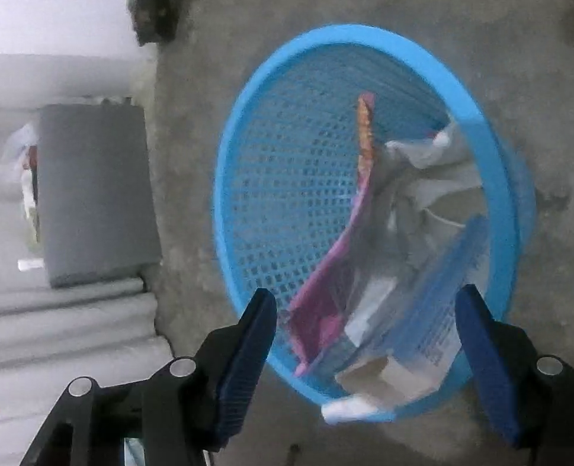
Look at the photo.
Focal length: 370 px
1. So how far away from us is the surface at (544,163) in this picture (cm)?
33.7 centimeters
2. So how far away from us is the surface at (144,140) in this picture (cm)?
124.2 centimeters
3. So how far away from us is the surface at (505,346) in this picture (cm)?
7.7 centimeters
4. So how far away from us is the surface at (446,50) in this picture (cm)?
40.0 centimeters
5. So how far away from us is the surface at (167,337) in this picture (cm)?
139.4 centimeters
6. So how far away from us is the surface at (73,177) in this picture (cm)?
105.8 centimeters
